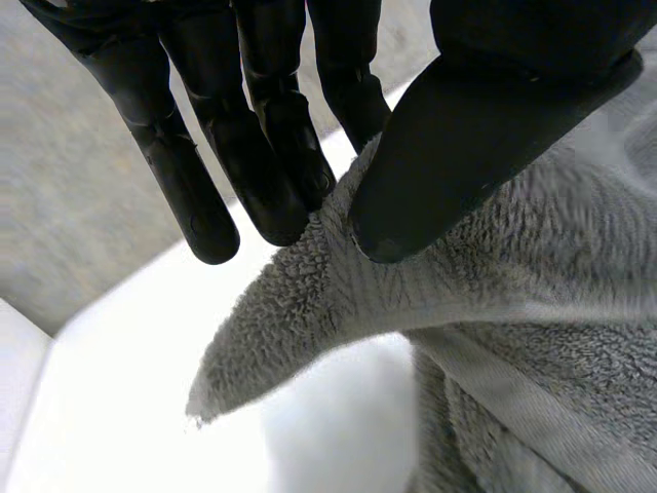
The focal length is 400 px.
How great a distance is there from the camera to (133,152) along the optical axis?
61.0 centimetres

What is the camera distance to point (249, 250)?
1.734 ft

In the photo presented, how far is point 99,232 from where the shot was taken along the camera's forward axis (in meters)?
0.624

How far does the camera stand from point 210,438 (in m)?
0.305

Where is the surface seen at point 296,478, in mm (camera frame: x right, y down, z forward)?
(-21, 141, 247)

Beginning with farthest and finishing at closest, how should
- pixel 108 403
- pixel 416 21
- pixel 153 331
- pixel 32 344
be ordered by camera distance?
1. pixel 416 21
2. pixel 32 344
3. pixel 153 331
4. pixel 108 403

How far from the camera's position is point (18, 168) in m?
0.556

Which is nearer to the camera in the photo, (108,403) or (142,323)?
(108,403)

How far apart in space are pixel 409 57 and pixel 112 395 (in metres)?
0.724

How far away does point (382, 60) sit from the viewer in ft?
2.414

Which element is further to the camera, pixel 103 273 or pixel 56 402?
pixel 103 273

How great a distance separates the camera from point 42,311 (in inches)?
24.51

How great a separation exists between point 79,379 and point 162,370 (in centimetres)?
15.0

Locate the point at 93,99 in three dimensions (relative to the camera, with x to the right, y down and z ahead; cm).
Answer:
(-33.4, -21.4, 56.7)

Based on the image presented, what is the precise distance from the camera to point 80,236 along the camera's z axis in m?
0.614

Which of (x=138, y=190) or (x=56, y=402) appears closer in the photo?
(x=56, y=402)

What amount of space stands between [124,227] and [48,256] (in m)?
0.114

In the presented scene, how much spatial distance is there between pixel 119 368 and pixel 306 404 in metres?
0.278

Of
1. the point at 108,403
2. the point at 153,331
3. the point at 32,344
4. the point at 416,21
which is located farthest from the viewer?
the point at 416,21

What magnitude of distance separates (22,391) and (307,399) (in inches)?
16.51

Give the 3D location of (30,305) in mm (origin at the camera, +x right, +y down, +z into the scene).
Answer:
(-460, 86, 613)

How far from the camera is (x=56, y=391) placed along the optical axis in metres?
0.481

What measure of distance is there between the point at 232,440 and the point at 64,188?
1.604 feet
